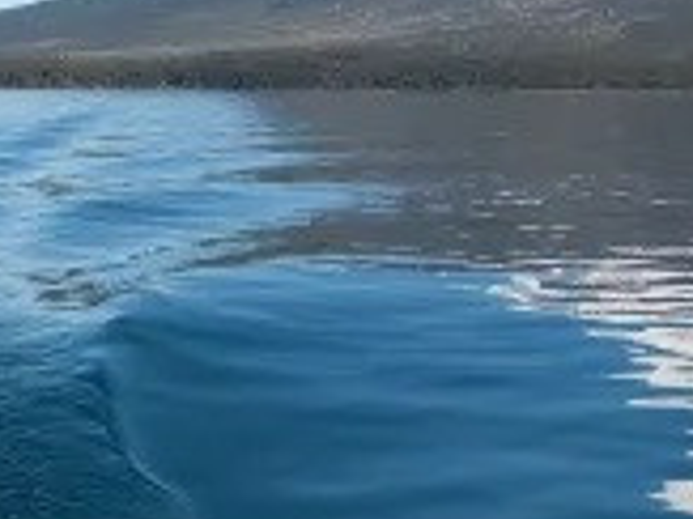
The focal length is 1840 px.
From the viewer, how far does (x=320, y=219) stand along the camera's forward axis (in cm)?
2727

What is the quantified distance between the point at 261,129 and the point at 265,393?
54792 mm

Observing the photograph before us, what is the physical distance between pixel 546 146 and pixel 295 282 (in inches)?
1541

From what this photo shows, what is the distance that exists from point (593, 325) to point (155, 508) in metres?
8.03

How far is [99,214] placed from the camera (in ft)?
91.6

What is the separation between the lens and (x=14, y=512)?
893cm

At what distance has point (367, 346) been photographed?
14.9 meters

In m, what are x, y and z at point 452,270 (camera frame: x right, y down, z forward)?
(1.11, 0.11, 20.87)

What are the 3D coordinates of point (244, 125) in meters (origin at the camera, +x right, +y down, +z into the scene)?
(-3.89, -5.10, 70.95)

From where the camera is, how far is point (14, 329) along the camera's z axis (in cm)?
1529

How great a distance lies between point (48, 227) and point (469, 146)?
3126 centimetres

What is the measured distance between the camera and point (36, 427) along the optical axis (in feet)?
36.3

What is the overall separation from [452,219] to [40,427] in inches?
688

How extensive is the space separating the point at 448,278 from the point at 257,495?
33.9 ft

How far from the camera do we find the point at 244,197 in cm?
3170

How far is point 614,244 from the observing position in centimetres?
2536

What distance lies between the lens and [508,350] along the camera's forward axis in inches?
591

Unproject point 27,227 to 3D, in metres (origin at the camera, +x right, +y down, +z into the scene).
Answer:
(-4.44, -0.44, 25.67)
